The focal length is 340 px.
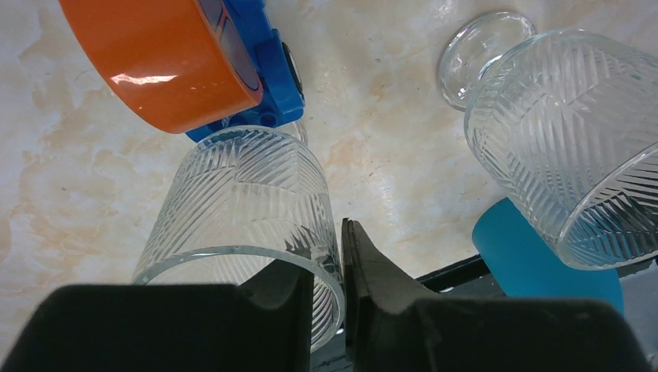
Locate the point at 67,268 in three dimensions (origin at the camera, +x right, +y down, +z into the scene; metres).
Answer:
(-0.189, 0.059, 0.245)

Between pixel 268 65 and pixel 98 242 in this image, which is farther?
pixel 98 242

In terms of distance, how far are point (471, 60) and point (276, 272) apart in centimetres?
15.8

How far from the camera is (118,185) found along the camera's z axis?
8.04 inches

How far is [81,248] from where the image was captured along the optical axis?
0.234 m

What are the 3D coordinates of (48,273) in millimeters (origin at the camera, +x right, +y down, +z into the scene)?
(-204, 64, 246)

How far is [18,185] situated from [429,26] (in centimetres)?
24.3

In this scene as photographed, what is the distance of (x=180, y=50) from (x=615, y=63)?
0.133 m

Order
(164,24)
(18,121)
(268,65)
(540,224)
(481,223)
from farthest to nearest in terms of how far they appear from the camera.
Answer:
(481,223)
(18,121)
(268,65)
(540,224)
(164,24)

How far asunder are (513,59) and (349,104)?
86mm

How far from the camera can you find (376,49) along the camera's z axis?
6.79 inches

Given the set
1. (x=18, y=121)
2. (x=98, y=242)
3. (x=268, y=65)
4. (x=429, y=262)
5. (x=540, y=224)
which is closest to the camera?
(x=540, y=224)

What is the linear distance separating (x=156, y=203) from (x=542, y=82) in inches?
8.53

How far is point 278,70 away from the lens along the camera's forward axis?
0.470 ft

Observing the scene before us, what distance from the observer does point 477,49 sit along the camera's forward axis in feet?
0.585

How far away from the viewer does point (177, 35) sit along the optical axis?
8.6cm

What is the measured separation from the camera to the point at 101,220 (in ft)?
0.724

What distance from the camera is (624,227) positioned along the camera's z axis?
0.405 feet

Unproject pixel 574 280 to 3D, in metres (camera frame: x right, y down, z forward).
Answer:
(0.162, 0.062, 0.219)

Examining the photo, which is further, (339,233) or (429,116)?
(339,233)

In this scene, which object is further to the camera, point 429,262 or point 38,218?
point 429,262

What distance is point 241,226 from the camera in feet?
0.346

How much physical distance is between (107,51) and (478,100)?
136 millimetres
